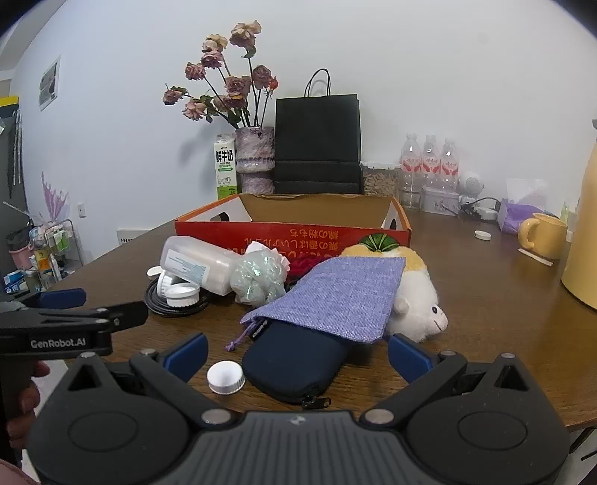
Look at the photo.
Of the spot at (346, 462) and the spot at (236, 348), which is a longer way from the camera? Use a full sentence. When the spot at (346, 462) and the spot at (236, 348) are compared by camera distance, the farther is the spot at (236, 348).
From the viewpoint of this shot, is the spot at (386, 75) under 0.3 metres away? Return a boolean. false
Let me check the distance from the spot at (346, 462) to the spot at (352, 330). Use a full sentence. In the real scene, the spot at (346, 462) and the spot at (352, 330) are separated by 0.151 metres, point to point.
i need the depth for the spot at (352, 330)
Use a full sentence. Measured from the camera, the spot at (352, 330) is 0.190 metres away.
